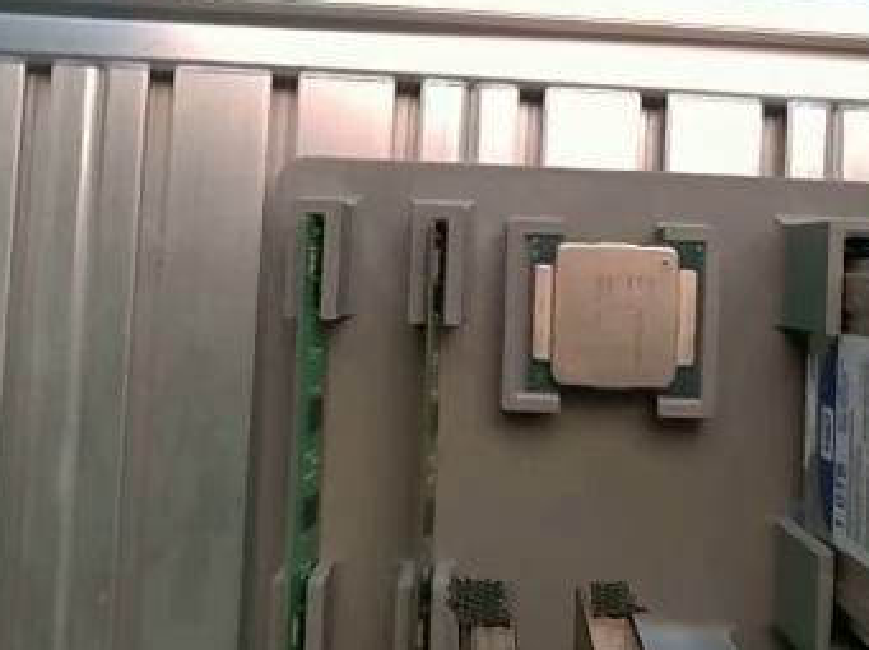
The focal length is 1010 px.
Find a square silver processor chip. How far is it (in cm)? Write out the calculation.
Position in the image: (615, 319)
Edge pixels: (615, 245), (615, 388)
Apparent size = 388 - 245 = 143 px
True size ≈ 4.3 cm
Depth = focal length × true size / apparent size = 1010 × 4.3 / 143 = 30.4 cm
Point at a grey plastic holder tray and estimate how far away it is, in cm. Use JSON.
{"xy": [592, 490], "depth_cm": 31.2}
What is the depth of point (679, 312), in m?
0.30
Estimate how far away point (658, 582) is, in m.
0.31
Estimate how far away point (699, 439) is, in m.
0.31
